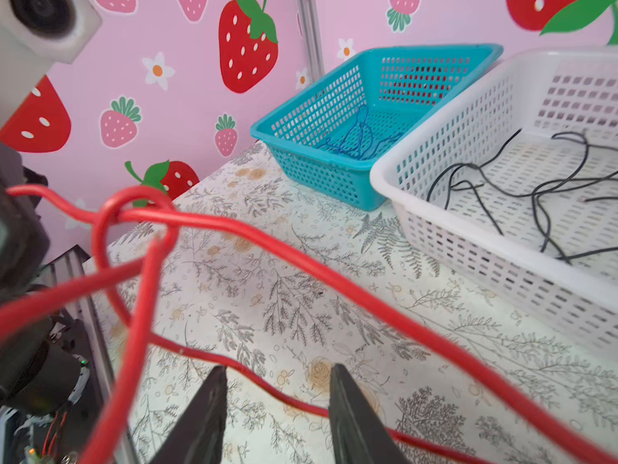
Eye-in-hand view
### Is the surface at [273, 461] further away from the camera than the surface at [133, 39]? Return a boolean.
false

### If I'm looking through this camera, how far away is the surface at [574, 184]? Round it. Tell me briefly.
Measured from the camera, the surface at [574, 184] is 15in away.

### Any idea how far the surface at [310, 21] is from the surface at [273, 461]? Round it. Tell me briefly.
The distance of the surface at [310, 21] from the surface at [273, 461] is about 32in.

